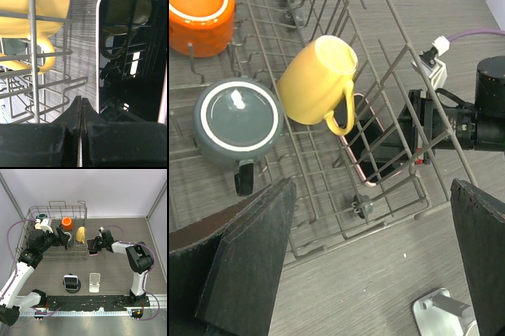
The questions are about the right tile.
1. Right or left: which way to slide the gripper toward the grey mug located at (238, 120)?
left
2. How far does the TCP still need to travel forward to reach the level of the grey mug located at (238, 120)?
5.3 inches
